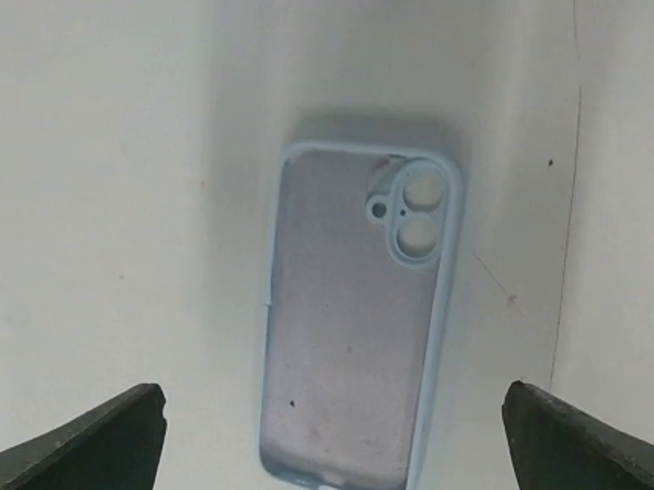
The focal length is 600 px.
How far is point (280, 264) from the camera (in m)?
0.260
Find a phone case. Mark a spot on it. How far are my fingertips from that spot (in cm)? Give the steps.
Where the fingertips would meet: pixel (333, 397), depth ≈ 14.9 cm
Phone case: pixel (359, 280), depth ≈ 24.9 cm
Forward = object depth − fingertip depth = 24.9 − 14.9 = 10.0 cm
Right of the fingertips ≈ 1.0 cm
Down from the fingertips ≈ -3.7 cm
Straight-line distance = √(forward² + right² + down²) = √(10.0² + 1.0² + (-3.7)²) = 10.7 cm
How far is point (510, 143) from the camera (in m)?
0.220
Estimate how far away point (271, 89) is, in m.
0.247
